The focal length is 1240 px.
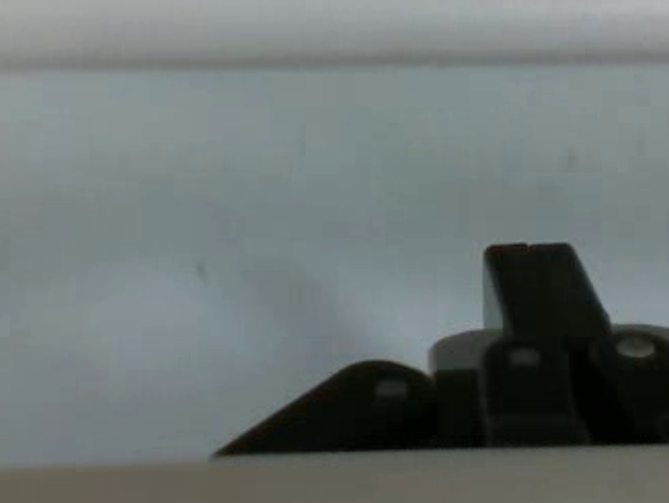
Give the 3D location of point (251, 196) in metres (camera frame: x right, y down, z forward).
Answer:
(-0.019, -0.013, 0.281)

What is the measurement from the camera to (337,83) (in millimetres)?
288

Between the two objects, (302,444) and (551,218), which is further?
(551,218)

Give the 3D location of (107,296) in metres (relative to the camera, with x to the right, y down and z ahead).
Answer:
(-0.050, 0.010, 0.273)

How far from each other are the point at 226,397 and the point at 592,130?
10.5 cm

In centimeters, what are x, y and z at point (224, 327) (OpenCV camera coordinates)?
(-2.4, 1.6, 27.1)

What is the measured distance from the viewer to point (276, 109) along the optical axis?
28.6 centimetres

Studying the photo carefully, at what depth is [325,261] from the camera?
276mm

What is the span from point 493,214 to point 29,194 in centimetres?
10.9

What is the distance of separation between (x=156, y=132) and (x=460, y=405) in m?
0.15

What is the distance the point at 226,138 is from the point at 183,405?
0.06m

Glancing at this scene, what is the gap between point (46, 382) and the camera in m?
0.27

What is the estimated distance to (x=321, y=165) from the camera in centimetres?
28.3

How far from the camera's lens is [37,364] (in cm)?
26.8

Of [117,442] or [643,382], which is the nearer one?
[643,382]

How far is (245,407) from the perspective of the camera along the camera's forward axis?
266mm

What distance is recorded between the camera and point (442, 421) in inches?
5.73

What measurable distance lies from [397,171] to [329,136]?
0.69 inches

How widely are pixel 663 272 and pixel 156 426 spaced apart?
0.393 feet

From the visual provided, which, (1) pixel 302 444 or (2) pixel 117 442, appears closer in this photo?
(1) pixel 302 444

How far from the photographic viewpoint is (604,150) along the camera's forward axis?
29.0 centimetres
